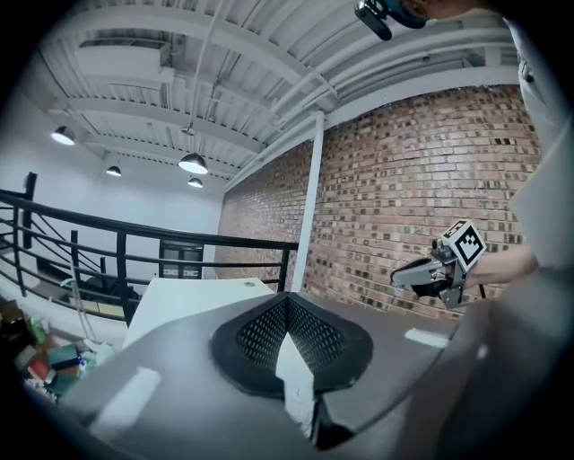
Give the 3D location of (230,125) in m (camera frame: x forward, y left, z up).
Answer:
(2.244, 1.131, 2.057)

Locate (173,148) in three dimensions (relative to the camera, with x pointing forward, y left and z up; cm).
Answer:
(308.8, 344.6, 240.3)

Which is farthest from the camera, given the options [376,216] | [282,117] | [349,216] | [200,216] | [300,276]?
[200,216]

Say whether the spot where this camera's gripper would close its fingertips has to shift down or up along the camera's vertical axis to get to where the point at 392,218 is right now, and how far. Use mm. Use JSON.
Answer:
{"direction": "up", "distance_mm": 111}

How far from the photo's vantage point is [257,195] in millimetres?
2697

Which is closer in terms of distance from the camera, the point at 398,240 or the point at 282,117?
the point at 398,240

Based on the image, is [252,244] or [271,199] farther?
[271,199]

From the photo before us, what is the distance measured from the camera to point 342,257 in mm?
1080

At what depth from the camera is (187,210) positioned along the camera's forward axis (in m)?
4.70

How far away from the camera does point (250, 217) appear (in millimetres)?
2801

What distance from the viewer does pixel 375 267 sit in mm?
852

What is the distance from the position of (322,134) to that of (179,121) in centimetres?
258.3

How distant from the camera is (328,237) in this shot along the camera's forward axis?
1.22 metres

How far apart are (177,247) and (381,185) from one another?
277.77 inches

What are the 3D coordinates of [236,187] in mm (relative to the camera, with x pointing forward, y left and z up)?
(4277, 1661, 1328)

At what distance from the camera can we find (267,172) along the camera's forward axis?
2.50m

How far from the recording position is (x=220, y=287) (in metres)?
0.62

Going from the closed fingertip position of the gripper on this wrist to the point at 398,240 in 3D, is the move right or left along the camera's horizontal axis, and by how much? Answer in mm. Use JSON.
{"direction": "right", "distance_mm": 750}

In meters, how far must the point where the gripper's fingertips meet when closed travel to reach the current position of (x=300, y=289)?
1.25

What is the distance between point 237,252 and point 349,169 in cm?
296.4

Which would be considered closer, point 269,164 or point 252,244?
point 252,244

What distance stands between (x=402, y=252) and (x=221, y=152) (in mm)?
4415

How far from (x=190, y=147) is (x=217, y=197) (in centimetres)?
247.6

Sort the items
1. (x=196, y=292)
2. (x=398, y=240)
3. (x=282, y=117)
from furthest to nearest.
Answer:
(x=282, y=117)
(x=398, y=240)
(x=196, y=292)

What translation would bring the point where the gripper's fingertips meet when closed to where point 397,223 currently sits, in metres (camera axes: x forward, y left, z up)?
(0.664, -0.757, 0.079)

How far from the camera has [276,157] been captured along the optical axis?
2.31 m

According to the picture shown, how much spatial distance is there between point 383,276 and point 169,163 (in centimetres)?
665.2
